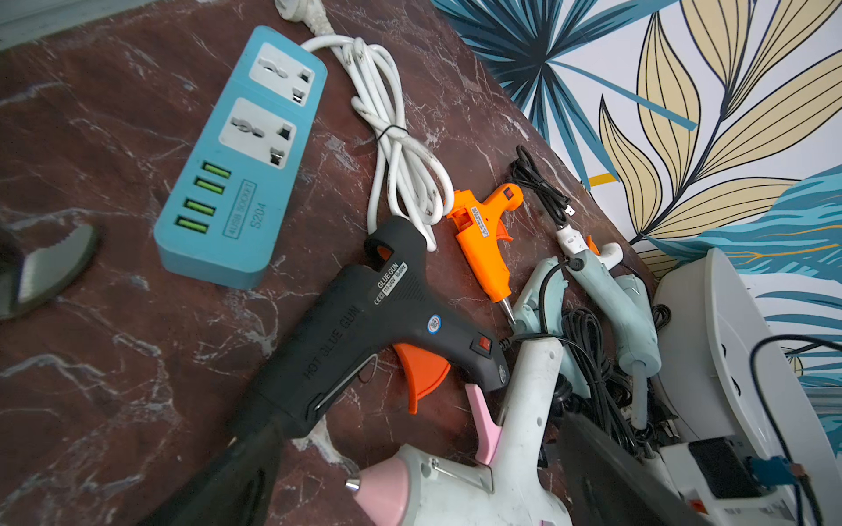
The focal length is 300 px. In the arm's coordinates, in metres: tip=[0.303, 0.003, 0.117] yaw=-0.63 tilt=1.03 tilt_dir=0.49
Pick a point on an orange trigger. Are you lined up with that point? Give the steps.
Orange trigger: at (425, 366)
Going straight down, the gripper lands at: (315, 415)
Gap right in the picture ≈ 0.064 m
Gap up in the picture ≈ 0.028 m
Picture right, in the arm's axes = (cos(yaw), sin(yaw)) = (cos(-0.63), sin(-0.63)) = (0.808, -0.589)
Picture up, in the arm's axes = (-sin(yaw), cos(yaw)) = (0.589, 0.808)
Move = gap right * picture right + gap up * picture up = 0.064 * (0.808, -0.589) + 0.028 * (0.589, 0.808) = (0.068, -0.015) m
Goal = tip + move = (0.303, 0.003) + (0.068, -0.015) = (0.371, -0.012) m
Length of the move = sqrt(0.068^2 + (-0.015)^2) = 0.070 m
Lined up (within 0.02 m)? 0.070 >= 0.02, so no
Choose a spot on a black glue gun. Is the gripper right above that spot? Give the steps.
Black glue gun: at (378, 307)
Going straight down, the gripper lands at: (315, 415)
Gap right in the picture ≈ 0.018 m
Gap up in the picture ≈ 0.055 m
Picture right, in the arm's axes = (cos(yaw), sin(yaw)) = (cos(-0.63), sin(-0.63)) = (0.808, -0.589)
Picture up, in the arm's axes = (-sin(yaw), cos(yaw)) = (0.589, 0.808)
Move = gap right * picture right + gap up * picture up = 0.018 * (0.808, -0.589) + 0.055 * (0.589, 0.808) = (0.047, 0.034) m
Goal = tip + move = (0.303, 0.003) + (0.047, 0.034) = (0.350, 0.037) m
Length of the move = sqrt(0.047^2 + 0.034^2) = 0.058 m
Lined up (within 0.02 m)? 0.058 >= 0.02, so no
